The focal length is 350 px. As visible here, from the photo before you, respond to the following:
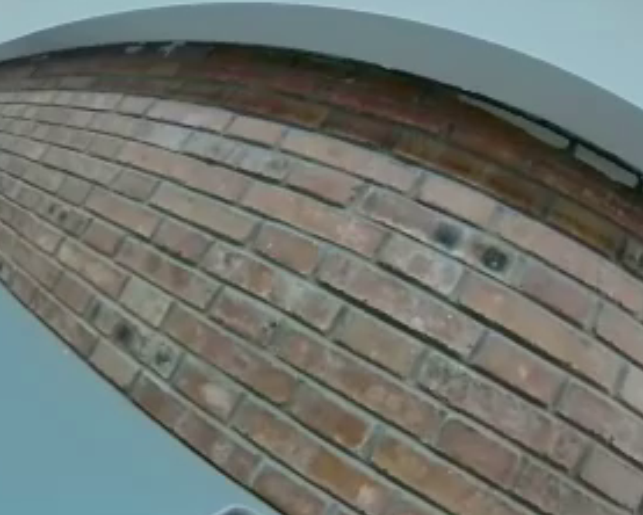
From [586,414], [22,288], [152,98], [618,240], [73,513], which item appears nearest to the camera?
[73,513]

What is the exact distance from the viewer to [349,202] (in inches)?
21.26

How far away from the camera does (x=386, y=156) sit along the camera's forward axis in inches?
22.07

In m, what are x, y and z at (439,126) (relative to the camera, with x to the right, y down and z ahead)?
(0.183, -0.215, 0.565)

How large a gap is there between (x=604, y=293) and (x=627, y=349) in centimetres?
8.1

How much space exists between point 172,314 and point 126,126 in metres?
0.497

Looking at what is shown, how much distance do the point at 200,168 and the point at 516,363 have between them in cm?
59.6

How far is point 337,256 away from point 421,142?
22.8 centimetres

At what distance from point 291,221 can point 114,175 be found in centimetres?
43.0

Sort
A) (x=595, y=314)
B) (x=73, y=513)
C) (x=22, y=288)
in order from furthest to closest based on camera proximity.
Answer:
(x=22, y=288) > (x=595, y=314) > (x=73, y=513)

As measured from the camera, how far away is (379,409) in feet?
1.329

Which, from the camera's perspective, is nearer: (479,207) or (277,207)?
(479,207)

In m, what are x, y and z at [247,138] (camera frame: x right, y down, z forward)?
(-0.129, -0.216, 0.643)

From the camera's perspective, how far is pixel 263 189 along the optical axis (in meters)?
0.587

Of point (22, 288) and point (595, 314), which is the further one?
point (22, 288)

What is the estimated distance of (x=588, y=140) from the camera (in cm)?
46.1

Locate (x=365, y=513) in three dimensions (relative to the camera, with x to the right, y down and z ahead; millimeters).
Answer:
(57, 311, 350)

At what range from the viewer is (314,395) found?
1.410 ft

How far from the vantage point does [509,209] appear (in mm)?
483

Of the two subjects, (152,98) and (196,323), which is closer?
(196,323)

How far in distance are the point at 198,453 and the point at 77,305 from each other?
384 mm

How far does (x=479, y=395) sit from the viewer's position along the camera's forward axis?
1.271ft

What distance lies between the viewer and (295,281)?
19.87 inches
